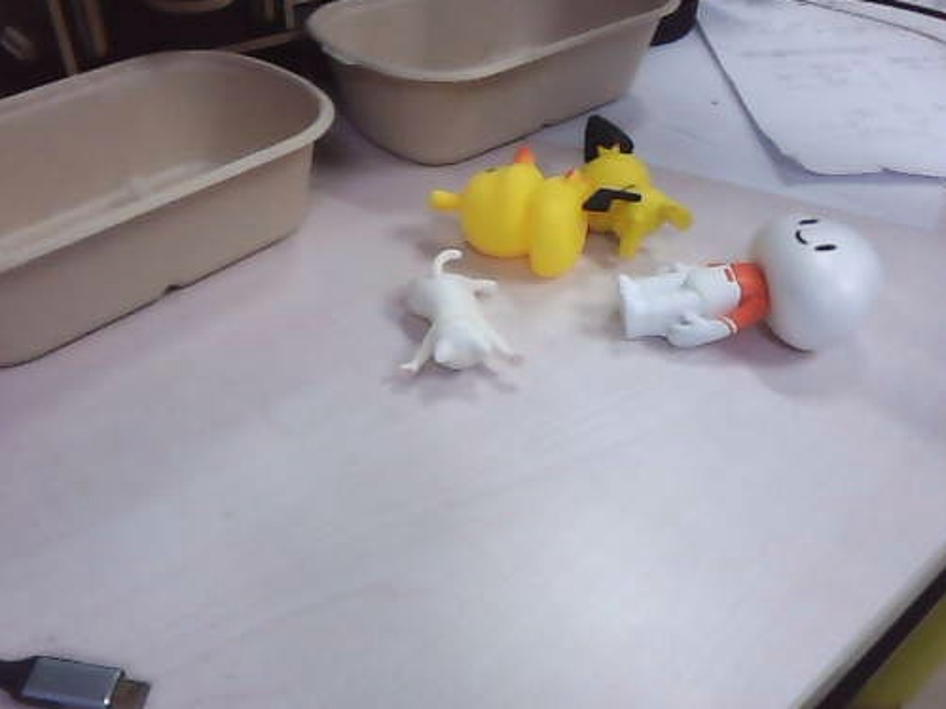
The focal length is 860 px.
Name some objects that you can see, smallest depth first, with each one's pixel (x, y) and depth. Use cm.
- white round-head figurine: [821, 277], 28.0 cm
- white cat figurine: [459, 336], 30.2 cm
- yellow toy figurine: [507, 211], 32.9 cm
- yellow toy figurine: [624, 201], 33.6 cm
- white paper sheet: [681, 110], 44.6 cm

